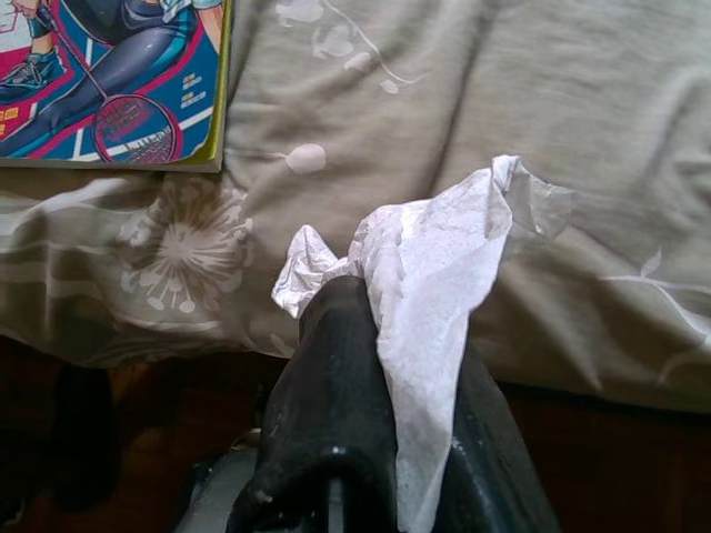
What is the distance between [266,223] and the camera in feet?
0.809

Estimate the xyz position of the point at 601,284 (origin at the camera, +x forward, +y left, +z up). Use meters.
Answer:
(0.228, -0.127, -0.012)

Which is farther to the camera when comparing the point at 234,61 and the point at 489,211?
the point at 234,61

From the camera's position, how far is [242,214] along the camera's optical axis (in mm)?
251

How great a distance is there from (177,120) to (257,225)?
73 millimetres

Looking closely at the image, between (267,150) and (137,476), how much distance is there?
2.751 ft

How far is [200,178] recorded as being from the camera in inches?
9.92

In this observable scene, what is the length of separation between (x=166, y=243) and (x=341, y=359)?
23.4 centimetres

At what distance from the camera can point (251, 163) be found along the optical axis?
24.9cm

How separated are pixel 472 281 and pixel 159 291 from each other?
25.2 cm

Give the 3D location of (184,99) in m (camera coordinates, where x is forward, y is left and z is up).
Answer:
(0.245, 0.093, 0.089)

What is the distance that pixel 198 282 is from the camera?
0.270 meters

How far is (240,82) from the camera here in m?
0.250

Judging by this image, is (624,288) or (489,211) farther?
(624,288)

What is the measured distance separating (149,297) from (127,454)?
72.5 cm

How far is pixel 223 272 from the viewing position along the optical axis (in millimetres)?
261

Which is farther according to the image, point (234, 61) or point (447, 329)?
point (234, 61)

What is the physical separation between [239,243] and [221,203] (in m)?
0.026

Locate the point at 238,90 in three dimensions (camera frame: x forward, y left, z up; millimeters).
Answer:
(250, 65, 96)

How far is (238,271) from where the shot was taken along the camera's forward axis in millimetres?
259

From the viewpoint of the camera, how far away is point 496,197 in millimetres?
82
